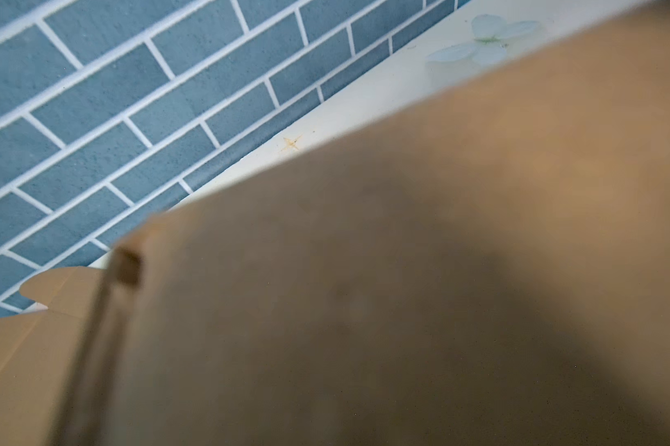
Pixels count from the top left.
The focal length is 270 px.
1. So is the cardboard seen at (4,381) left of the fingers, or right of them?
Left
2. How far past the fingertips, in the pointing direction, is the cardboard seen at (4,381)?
0.123 meters
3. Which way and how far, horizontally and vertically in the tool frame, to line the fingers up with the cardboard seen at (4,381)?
Left by 0.302 meters, then down by 0.132 meters
